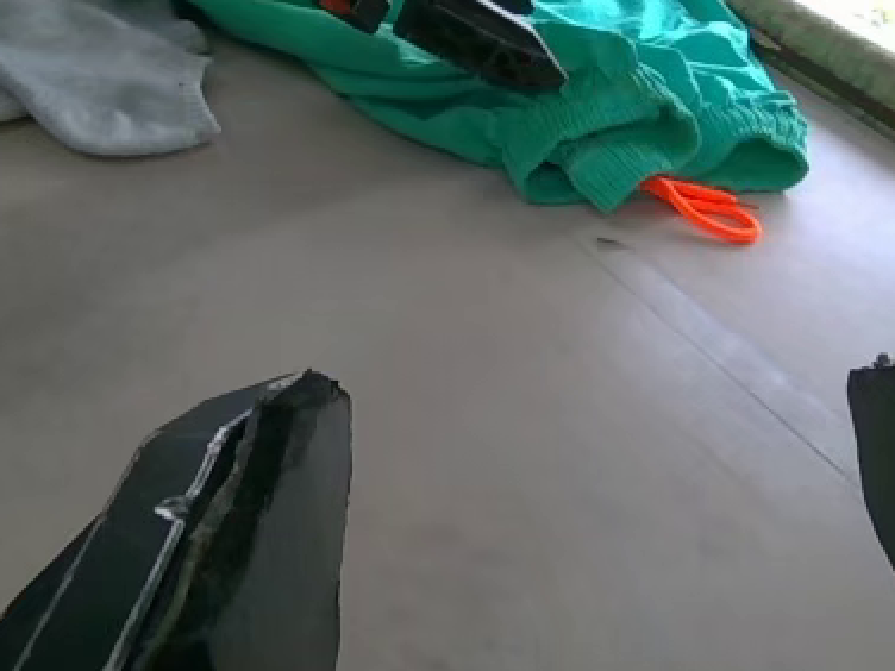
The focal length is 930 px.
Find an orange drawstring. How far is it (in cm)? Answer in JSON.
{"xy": [708, 210], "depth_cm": 40.4}
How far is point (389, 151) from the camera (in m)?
0.388
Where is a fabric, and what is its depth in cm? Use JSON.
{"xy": [96, 58], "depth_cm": 38.8}
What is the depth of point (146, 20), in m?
0.432
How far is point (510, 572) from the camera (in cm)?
23.8
